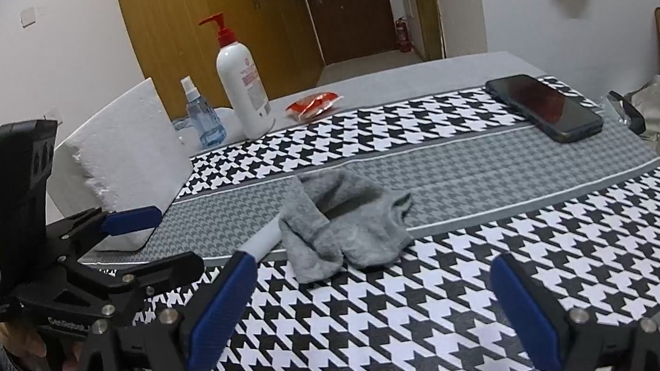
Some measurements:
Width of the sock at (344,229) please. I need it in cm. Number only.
9.9
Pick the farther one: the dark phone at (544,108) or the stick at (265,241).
dark phone
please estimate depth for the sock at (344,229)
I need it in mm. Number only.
210
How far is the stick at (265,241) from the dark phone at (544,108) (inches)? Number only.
12.5
